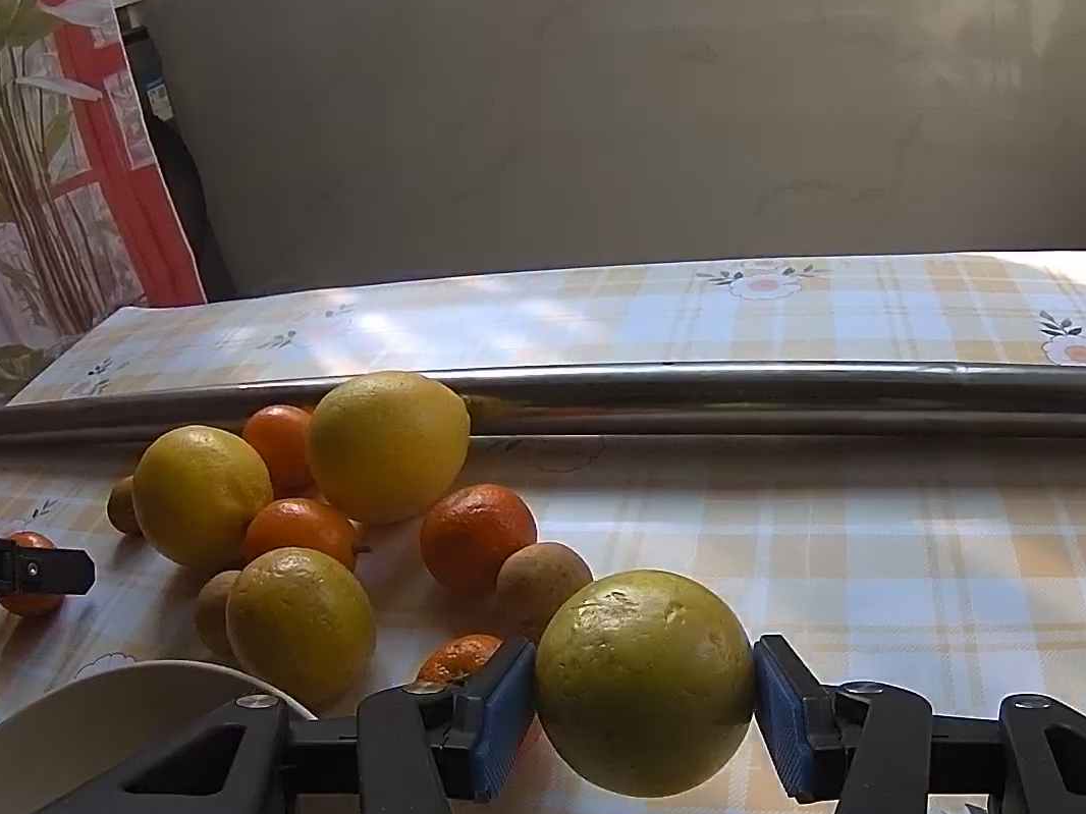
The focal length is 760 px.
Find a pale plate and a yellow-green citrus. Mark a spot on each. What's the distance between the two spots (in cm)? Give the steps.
Pale plate: pixel (120, 692), depth ≈ 19.2 cm
Yellow-green citrus: pixel (645, 682), depth ≈ 12.0 cm
Offset across the image ≈ 17.0 cm
Depth offset = 19.2 - 12.0 = 7.2 cm
Distance = √(offset across the image² + depth offset²) = √(17.0² + 7.2²) = 18.5 cm
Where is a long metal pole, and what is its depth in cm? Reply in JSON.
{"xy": [782, 401], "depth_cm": 27.6}
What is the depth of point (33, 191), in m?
0.680
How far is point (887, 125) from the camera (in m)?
1.217
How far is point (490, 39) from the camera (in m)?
1.235
